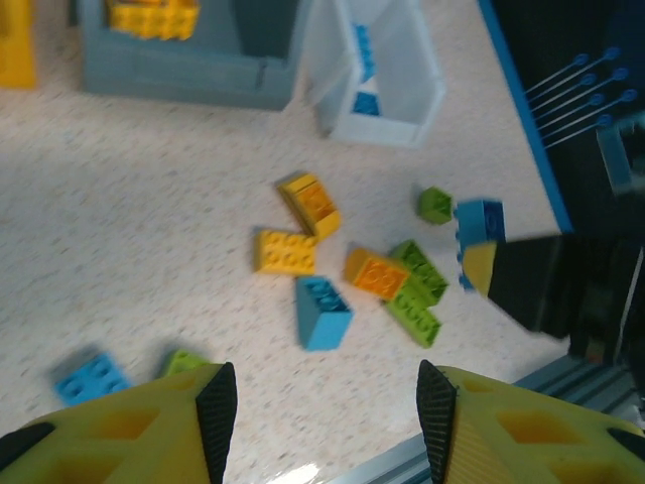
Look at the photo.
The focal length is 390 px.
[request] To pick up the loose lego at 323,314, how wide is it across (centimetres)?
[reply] 4.7 centimetres
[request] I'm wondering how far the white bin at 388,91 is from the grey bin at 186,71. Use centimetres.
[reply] 25.3 centimetres
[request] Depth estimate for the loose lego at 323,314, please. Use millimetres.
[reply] 295 millimetres
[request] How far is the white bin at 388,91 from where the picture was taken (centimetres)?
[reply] 45.3 centimetres
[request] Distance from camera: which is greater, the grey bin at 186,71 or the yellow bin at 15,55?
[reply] The grey bin
